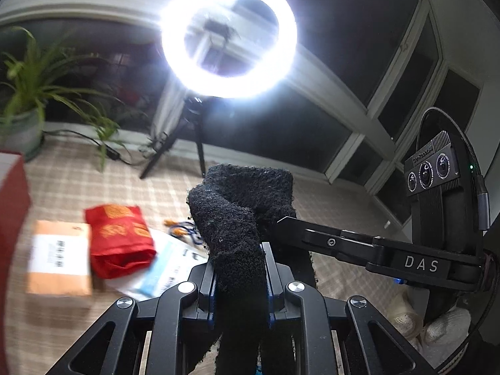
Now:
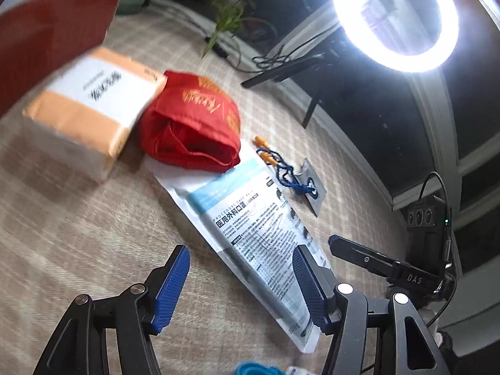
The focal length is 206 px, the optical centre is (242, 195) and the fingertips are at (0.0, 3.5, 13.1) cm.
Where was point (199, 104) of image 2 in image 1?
[115, 234]
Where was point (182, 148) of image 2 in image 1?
[119, 268]
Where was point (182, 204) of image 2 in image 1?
[138, 297]
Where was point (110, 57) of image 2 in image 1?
[47, 228]
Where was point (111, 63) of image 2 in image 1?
[52, 234]
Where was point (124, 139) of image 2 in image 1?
[89, 280]
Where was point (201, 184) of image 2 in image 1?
[142, 280]
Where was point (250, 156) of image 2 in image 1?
[164, 241]
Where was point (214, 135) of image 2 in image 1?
[132, 249]
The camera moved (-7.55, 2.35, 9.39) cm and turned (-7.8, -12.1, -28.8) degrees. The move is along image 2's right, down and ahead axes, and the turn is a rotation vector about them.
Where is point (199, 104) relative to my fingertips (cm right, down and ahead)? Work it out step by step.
Same point in image 1: (115, 234)
Lens distortion: significant, but it mostly cancels in the depth
Without the rotation = (115, 234) rotated by (7.8, 12.1, 28.8) degrees = (171, 155)
Shift in y = 155 − 104 = 51 px
Pixels from centre = 155 − 195 = -40 px
Depth = (focal length × move down − pixels from centre × move ahead) ÷ shift = (206 × 2.35 − (-40) × 9.39) ÷ 51 = (484.1 − (-375.6)) ÷ 51 = 859.7 ÷ 51 = 16.9 cm
Right of the camera ≈ -3.8 cm
Down from the camera ≈ -8.2 cm
From the fingertips = (right, down, depth) − fingertips = (-3.8, -8.2, 16.9) − (0.0, 3.5, 13.1) = (-3.8, -11.7, 3.8) cm
Would the fingertips close on that exact spot? no
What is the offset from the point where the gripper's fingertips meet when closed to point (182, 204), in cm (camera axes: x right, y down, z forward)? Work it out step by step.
Same point in image 1: (138, 297)
Lens distortion: too large to triangulate
Estimated depth ≈ 15.8 cm
Right of the camera = (x − centre x) × depth ÷ focal length = (182 − 242) × 15.8 ÷ 206 = -4.6 cm
Down from the camera = (y − centre y) × depth ÷ focal length = (204 − 195) × 15.8 ÷ 206 = 0.7 cm
From the fingertips = (right, down, depth) − fingertips = (-4.6, 0.7, 15.8) − (0.0, 3.5, 13.1) = (-4.6, -2.8, 2.7) cm
Would the fingertips close on that exact spot? no
